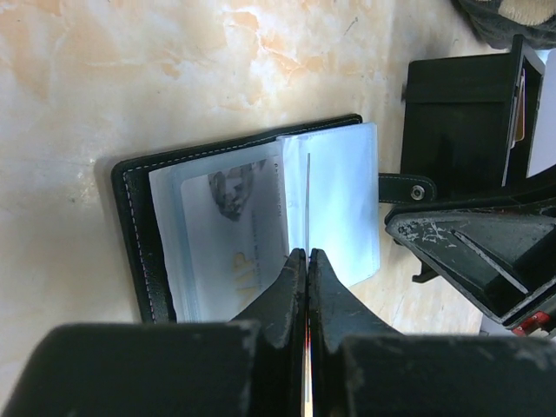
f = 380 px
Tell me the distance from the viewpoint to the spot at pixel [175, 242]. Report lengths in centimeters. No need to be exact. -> I'd say 14 cm.
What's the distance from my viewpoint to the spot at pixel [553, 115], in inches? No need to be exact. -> Roughly 27 in.
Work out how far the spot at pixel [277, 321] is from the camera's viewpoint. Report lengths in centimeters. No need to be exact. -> The camera is 8 cm from the spot at pixel [277, 321].
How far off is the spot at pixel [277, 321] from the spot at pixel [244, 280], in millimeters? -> Somewhere around 84 mm.
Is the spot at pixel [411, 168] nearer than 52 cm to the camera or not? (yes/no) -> yes
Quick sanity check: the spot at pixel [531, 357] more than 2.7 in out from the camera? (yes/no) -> no
